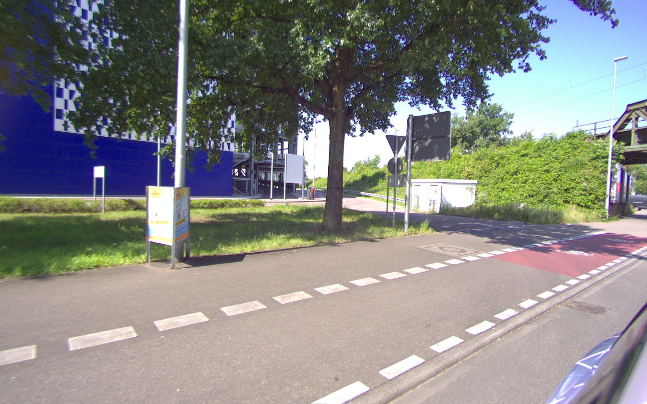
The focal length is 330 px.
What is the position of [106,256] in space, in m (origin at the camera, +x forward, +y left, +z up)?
(5.88, 3.74, -0.98)

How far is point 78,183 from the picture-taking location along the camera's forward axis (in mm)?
25787

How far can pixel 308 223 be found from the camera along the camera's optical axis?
14.8m

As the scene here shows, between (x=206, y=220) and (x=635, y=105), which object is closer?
(x=206, y=220)

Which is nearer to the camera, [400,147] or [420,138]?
[420,138]

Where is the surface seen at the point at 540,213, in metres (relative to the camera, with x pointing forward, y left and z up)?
(17.55, -11.58, -0.77)

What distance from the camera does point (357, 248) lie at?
305 inches

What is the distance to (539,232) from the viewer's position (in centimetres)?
1299

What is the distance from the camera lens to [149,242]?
18.3ft

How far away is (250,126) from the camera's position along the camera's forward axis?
15.9 m

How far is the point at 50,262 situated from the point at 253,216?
36.3 ft

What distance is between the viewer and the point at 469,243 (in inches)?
367

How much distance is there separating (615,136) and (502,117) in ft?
167

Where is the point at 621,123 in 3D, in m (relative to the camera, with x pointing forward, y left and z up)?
(25.57, -23.15, 5.51)

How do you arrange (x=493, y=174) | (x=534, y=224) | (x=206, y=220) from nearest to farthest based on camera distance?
(x=206, y=220)
(x=534, y=224)
(x=493, y=174)

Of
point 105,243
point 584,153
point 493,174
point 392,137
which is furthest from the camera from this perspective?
point 493,174

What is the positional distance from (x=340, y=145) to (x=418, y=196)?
1998 cm

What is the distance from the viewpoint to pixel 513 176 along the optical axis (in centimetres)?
2841

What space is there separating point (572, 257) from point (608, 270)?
3.90ft

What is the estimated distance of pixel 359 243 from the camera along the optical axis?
8.45 meters

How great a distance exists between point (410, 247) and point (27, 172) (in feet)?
91.4

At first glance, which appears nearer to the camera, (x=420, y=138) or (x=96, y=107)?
(x=96, y=107)

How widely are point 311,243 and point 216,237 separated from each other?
3137mm
